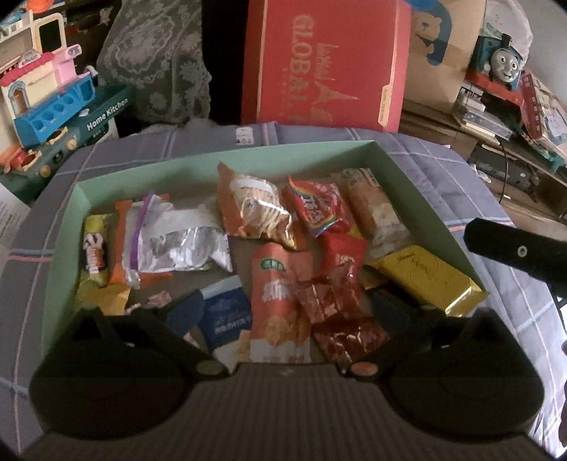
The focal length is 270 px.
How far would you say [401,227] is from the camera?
10.22 inches

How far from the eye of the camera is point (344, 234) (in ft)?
0.878

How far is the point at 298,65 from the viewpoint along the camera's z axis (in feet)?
1.467

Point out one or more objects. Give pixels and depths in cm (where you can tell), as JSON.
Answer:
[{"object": "yellow bar", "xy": [429, 280], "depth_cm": 20.5}, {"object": "shallow mint-green box", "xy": [227, 158], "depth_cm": 27.8}, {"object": "red rainbow candy bag", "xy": [319, 207], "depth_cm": 27.2}, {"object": "toy kitchen", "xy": [53, 103]}, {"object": "toy train", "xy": [500, 60]}, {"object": "orange cracker bag", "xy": [276, 309], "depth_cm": 20.1}]

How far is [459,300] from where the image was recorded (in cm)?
18.0

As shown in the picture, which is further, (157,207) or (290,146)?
(290,146)

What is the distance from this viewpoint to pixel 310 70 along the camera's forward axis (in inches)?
17.83

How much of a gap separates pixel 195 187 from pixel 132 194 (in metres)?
0.076

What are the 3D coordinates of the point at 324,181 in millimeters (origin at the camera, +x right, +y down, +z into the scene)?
(49, -58, 328)

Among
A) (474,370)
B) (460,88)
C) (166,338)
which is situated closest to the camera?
(474,370)

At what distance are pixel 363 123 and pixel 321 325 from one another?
0.446 m

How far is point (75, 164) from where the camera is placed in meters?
0.340

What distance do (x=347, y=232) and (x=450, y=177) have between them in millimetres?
279

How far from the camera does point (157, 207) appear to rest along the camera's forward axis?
0.232 meters

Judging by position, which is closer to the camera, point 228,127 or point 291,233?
point 291,233

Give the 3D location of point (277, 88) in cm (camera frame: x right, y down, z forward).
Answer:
(-1.7, -27.5, 47.2)

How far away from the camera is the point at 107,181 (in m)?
0.242

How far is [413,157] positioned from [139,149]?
46.6cm
